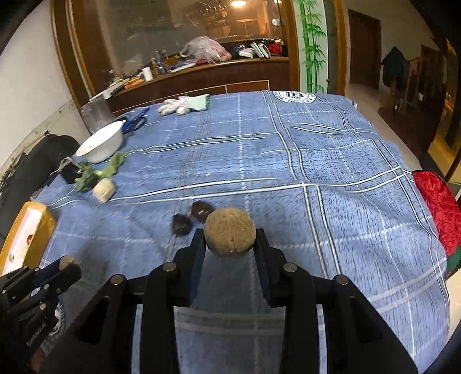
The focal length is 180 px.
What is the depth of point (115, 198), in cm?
24.8
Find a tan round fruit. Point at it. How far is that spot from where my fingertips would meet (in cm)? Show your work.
Where the fingertips would meet: at (229, 238), depth ≈ 12.9 cm
Tan round fruit: at (230, 232), depth ≈ 10.1 cm
Ahead = object depth - fingertip depth = 10.1 - 12.9 = -2.8 cm
Right of the fingertips ≈ 0.0 cm
Down from the fingertips ≈ -1.2 cm
Straight-line distance = √(ahead² + right² + down²) = √((-2.8)² + 0.0² + (-1.2)²) = 3.0 cm
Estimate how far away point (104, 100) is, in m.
0.383
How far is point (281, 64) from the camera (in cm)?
62.0
